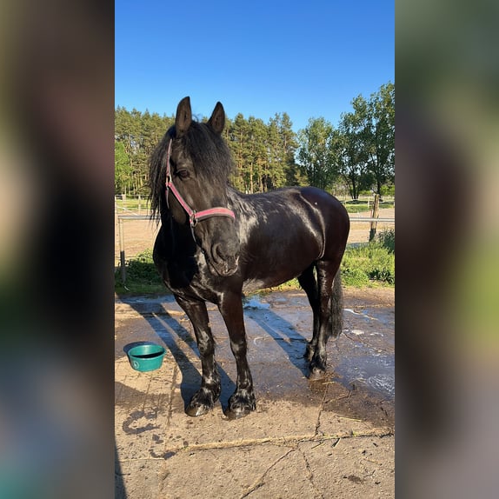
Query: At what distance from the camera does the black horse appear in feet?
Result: 8.8 feet
